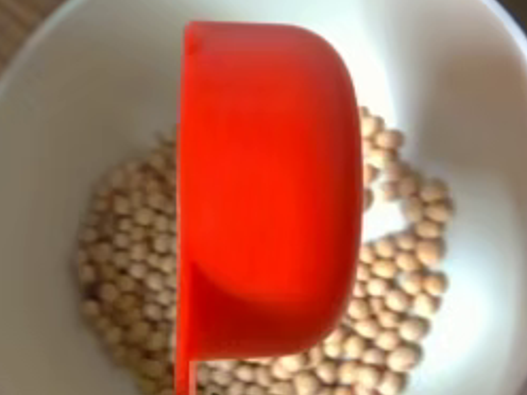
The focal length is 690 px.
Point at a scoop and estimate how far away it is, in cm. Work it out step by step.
Pixel: (268, 145)
Edge pixels: (176, 236), (357, 238)
Size in the image = √((357 - 176)² + (238 - 236)²) = 181 px
True size ≈ 2.6 cm
Depth = focal length × true size / size in the image = 690 × 2.6 / 181 = 9.9 cm
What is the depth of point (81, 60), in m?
0.220
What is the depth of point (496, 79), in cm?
16.1
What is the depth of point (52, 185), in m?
0.233
